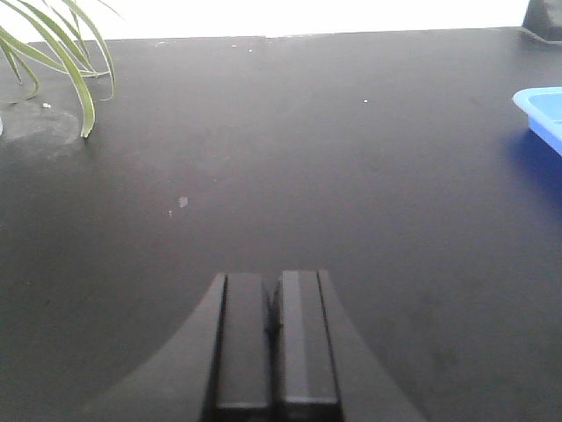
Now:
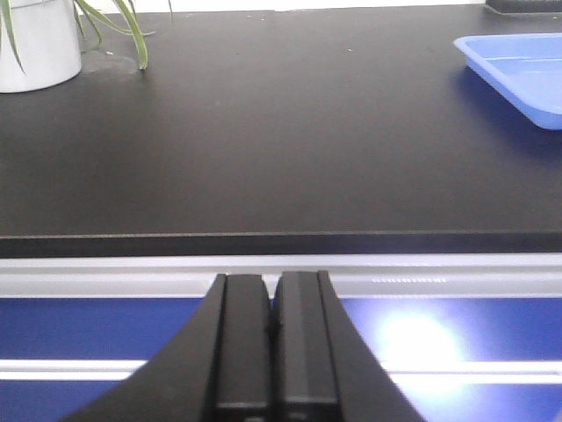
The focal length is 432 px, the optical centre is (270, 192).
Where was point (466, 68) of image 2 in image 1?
[529, 132]
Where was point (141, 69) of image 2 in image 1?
[84, 136]
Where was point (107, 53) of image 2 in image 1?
[44, 105]
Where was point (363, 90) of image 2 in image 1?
[394, 176]
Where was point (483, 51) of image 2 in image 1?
[552, 110]
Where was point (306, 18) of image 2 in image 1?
[306, 49]
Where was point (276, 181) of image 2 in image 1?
hidden
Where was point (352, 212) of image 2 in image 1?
out of view
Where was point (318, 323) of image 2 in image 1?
on the gripper
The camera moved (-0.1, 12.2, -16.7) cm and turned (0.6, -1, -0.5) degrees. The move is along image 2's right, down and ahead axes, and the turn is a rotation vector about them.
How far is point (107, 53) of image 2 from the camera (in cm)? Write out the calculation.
Same point in image 1: (44, 105)
Lens distortion: small
Corrected for the turn = (44, 105) rotated by (-0.6, 1, 0.5) degrees = (55, 109)
Shift in y = 109 - 53 = 56 px
Pixels from centre = 109 - 192 = -83 px
Depth = (focal length * move down - pixels from centre * move ahead) / shift = (432 * 12.2 - (-83) * (-16.7)) / 56 = (5270.4 - 1386.1) / 56 = 3884.3 / 56 = 69.4 cm
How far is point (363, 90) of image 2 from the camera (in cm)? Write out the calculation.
Same point in image 1: (394, 176)
Lens distortion: small
Corrected for the turn = (394, 176) rotated by (-0.6, 1, 0.5) degrees = (402, 182)
Shift in y = 182 - 90 = 92 px
Pixels from centre = 182 - 192 = -10 px
Depth = (focal length * move down - pixels from centre * move ahead) / shift = (432 * 12.2 - (-10) * (-16.7)) / 92 = (5270.4 - 167) / 92 = 5103.4 / 92 = 55.5 cm
